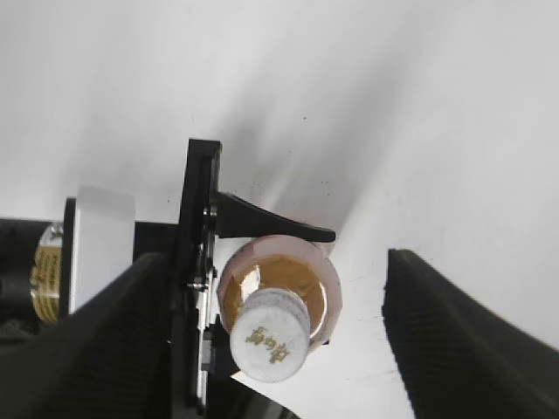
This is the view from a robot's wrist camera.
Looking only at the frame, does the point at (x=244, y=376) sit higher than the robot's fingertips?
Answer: no
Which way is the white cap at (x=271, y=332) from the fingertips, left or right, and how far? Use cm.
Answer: left by 0.2 cm
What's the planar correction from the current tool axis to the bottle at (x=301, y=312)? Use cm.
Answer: right by 1.0 cm, down by 3.5 cm
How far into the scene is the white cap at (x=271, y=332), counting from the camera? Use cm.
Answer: 15.5 cm
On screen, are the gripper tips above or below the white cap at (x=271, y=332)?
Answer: above
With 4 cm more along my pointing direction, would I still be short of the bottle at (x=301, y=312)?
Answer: no
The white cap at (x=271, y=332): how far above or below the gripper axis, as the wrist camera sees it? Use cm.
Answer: down by 3.7 cm
